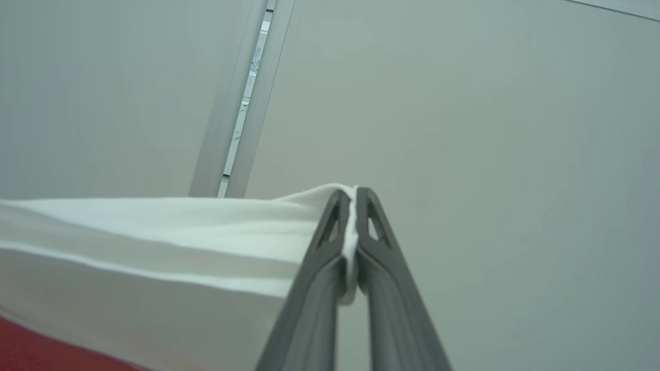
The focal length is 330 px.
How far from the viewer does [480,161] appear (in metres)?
0.460

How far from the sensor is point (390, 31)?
0.456 m

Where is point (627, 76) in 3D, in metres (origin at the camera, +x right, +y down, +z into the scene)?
(0.416, -0.152, 0.429)

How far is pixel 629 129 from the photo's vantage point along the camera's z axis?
427 millimetres

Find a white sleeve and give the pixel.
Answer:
(147, 247)

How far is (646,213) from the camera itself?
0.426 m

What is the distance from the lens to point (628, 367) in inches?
16.40

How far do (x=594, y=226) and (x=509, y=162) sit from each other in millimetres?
143

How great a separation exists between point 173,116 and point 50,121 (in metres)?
0.185

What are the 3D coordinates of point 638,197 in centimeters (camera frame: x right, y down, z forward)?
(42.4, 1.8, 42.9)

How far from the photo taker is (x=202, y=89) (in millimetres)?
467

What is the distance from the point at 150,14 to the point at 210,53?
0.111 meters

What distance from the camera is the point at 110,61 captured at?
0.477 m

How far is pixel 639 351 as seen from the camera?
416 mm

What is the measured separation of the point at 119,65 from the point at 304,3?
28.4 cm
